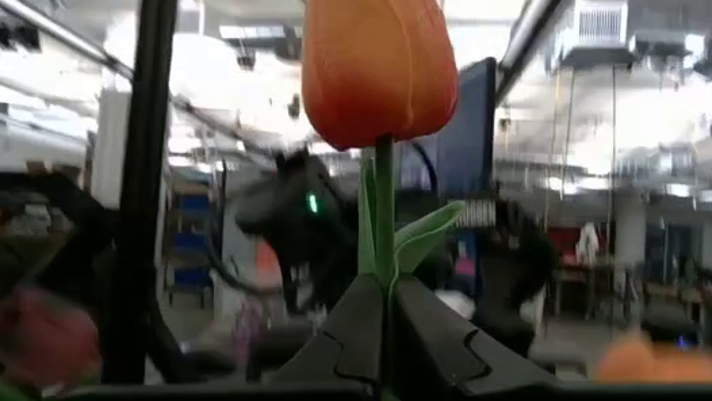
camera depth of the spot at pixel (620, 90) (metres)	4.584
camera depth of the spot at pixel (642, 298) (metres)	4.634
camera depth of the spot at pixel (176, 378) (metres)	0.455
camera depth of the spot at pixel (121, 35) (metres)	3.808
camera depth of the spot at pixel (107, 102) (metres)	4.050
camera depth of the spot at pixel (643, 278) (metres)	4.680
